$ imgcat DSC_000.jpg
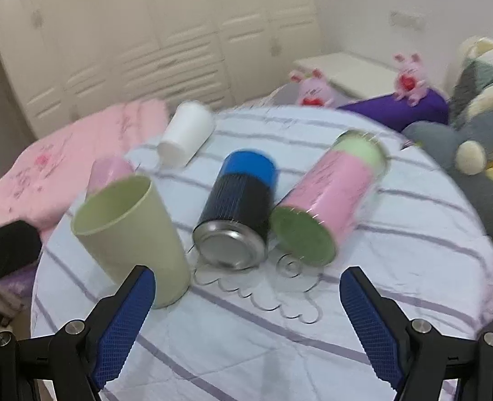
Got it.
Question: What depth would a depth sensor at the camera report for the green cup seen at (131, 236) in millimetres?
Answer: about 182 millimeters

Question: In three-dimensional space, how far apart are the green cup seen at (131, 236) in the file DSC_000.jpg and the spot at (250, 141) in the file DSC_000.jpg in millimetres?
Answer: about 278 millimeters

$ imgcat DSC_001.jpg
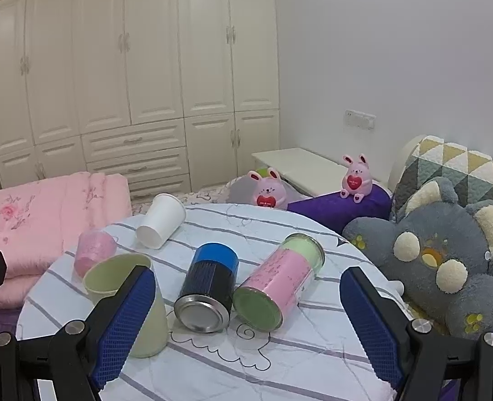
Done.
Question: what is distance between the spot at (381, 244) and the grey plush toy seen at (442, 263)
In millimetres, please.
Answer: about 215 millimeters

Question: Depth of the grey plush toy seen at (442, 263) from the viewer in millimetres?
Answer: about 612 millimeters

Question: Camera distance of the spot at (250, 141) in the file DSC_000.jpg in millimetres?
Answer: about 421 millimeters

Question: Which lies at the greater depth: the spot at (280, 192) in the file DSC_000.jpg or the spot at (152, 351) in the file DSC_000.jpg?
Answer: the spot at (280, 192) in the file DSC_000.jpg

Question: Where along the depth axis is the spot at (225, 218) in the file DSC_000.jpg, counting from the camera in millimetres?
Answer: about 221 millimeters

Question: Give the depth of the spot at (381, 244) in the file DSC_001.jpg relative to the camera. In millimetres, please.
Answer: about 792 millimeters

